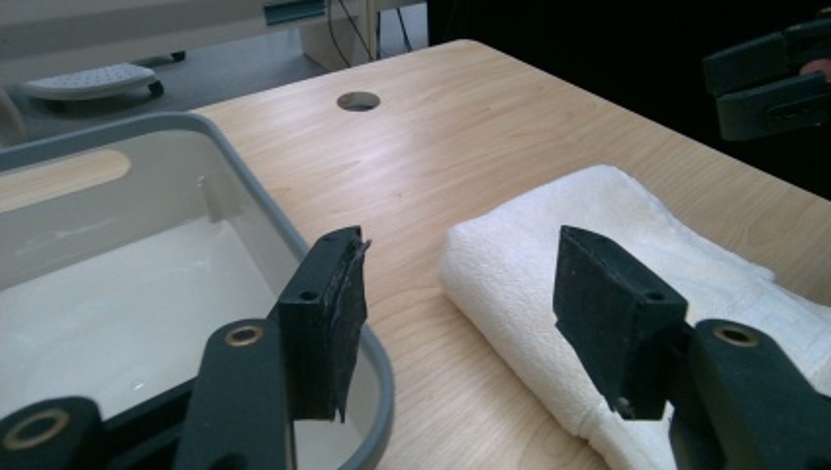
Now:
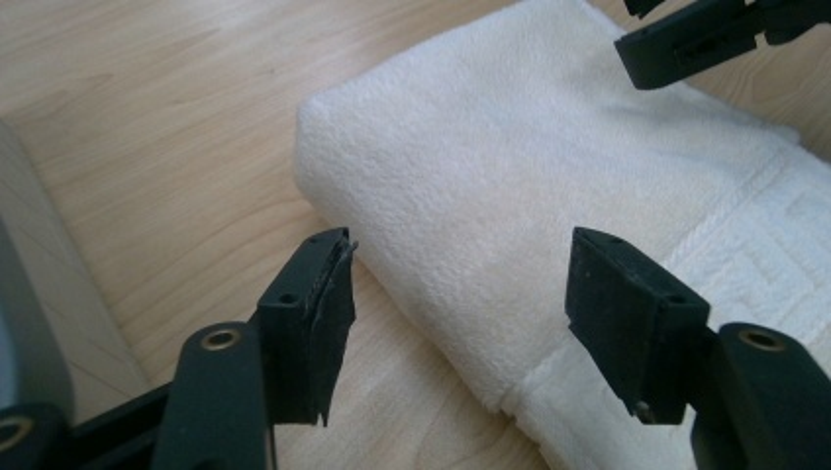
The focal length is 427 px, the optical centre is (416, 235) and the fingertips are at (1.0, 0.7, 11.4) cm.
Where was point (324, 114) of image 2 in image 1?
[466, 237]
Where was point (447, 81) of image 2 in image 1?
[543, 223]
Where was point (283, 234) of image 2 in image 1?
[418, 309]
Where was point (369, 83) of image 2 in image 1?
[494, 220]
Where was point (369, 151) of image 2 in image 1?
[498, 263]
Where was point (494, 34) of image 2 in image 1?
[568, 192]
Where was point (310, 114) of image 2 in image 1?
[457, 236]
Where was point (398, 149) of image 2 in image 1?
[517, 264]
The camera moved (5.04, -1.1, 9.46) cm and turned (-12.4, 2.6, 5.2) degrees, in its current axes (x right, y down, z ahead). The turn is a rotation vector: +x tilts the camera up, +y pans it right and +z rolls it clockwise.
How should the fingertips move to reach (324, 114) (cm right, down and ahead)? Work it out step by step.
Match in image 1: (466, 237)
Lens distortion: small
Corrected for the turn = (466, 237) rotated by (12.4, -2.6, -5.2) degrees = (443, 140)
Parallax in x = 443 − 324 = 119 px
Pixels from centre = 443 − 416 = 27 px
Depth = (focal length × move right − pixels from centre × move ahead) ÷ parallax = (427 × 5.04 − 27 × 9.46) ÷ 119 = (2152.08 − 255.42) ÷ 119 = 1896.66 ÷ 119 = 15.9 cm
Right of the camera = (x − centre x) × depth ÷ focal length = (324 − 416) × 15.9 ÷ 427 = -3.4 cm
Down from the camera = (y − centre y) × depth ÷ focal length = (114 − 235) × 15.9 ÷ 427 = -4.5 cm
Offset = (right, down, depth) − fingertips = (-3.4, -4.5, 15.9) − (1.0, 0.7, 11.4) = (-4.4, -5.2, 4.5) cm
Would closing now pinch that exact spot? no
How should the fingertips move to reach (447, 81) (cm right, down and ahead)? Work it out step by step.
Match in image 1: (543, 223)
Lens distortion: small
Corrected for the turn = (543, 223) rotated by (12.4, -2.6, -5.2) degrees = (520, 118)
Parallax in x = 520 − 447 = 73 px
Pixels from centre = 520 − 416 = 104 px
Depth = (focal length × move right − pixels from centre × move ahead) ÷ parallax = (427 × 5.04 − 104 × 9.46) ÷ 73 = (2152.08 − 983.84) ÷ 73 = 1168.24 ÷ 73 = 16.0 cm
Right of the camera = (x − centre x) × depth ÷ focal length = (447 − 416) × 16.0 ÷ 427 = 1.2 cm
Down from the camera = (y − centre y) × depth ÷ focal length = (81 − 235) × 16.0 ÷ 427 = -5.8 cm
Offset = (right, down, depth) − fingertips = (1.2, -5.8, 16.0) − (1.0, 0.7, 11.4) = (0.2, -6.5, 4.6) cm
Would closing now pinch that exact spot? no
